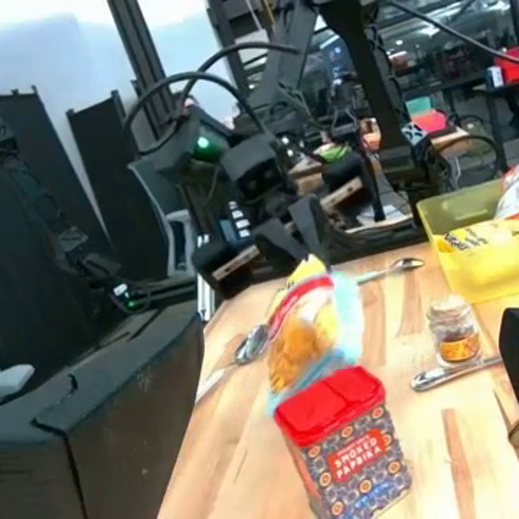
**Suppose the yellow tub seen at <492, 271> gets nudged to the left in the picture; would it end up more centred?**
Yes

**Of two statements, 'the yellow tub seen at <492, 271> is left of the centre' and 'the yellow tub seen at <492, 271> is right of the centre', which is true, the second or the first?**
The second

